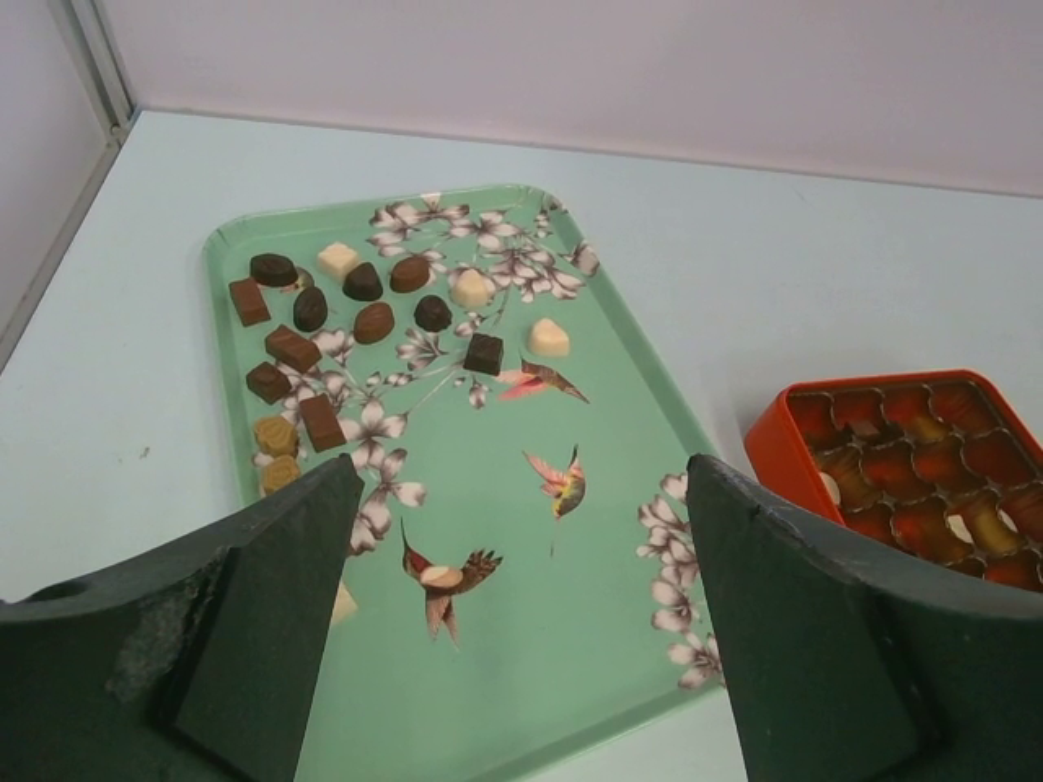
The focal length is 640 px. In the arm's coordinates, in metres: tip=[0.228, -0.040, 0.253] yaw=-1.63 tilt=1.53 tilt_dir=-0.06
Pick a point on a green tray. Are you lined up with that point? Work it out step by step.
Green tray: pixel (589, 639)
Going straight down, the gripper lands at: (461, 699)
Offset right in the picture ≈ 0.072 m
Offset up in the picture ≈ 0.035 m
Picture right, in the arm's axes = (cos(yaw), sin(yaw)) = (cos(-1.63), sin(-1.63)) = (-0.059, -0.998)
Picture up, in the arm's axes = (-sin(yaw), cos(yaw)) = (0.998, -0.059)
Move = offset right * picture right + offset up * picture up = 0.072 * (-0.059, -0.998) + 0.035 * (0.998, -0.059) = (0.031, -0.074) m
New position = tip + move = (0.228, -0.040) + (0.031, -0.074) = (0.259, -0.114) m
Length of the move = sqrt(0.031^2 + (-0.074)^2) = 0.080 m
Lined up (within 0.02 m)? 0.080 >= 0.02, so no
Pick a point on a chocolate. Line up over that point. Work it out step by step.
Chocolate: pixel (284, 342)
Going straight down, the gripper lands at: (461, 699)
Offset right in the picture ≈ -0.138 m
Offset up in the picture ≈ 0.223 m
Picture right, in the arm's axes = (cos(yaw), sin(yaw)) = (cos(-1.63), sin(-1.63)) = (-0.059, -0.998)
Picture up, in the arm's axes = (-sin(yaw), cos(yaw)) = (0.998, -0.059)
Move = offset right * picture right + offset up * picture up = -0.138 * (-0.059, -0.998) + 0.223 * (0.998, -0.059) = (0.231, 0.125) m
New position = tip + move = (0.228, -0.040) + (0.231, 0.125) = (0.459, 0.085) m
Length of the move = sqrt(0.231^2 + 0.125^2) = 0.263 m
Lined up to begin with (within 0.02 m)? 0.263 >= 0.02, so no
